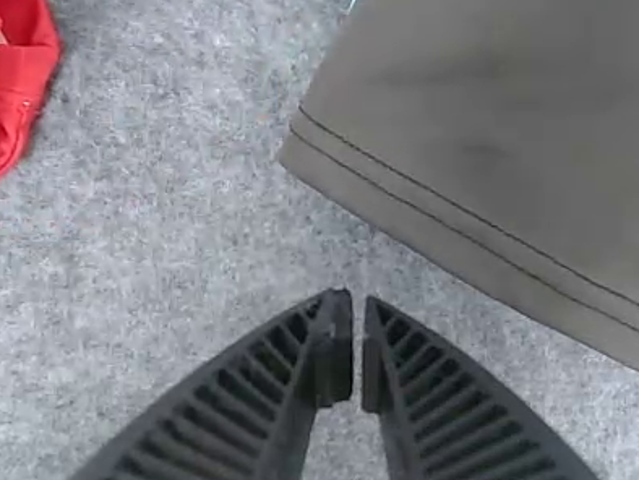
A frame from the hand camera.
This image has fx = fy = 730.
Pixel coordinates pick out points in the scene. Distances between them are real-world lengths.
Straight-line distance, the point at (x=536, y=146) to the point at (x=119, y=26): 14.8cm.
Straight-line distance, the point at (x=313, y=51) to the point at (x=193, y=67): 4.2cm.
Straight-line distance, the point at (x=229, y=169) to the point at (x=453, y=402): 17.6cm.
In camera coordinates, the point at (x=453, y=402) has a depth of 10.4cm.
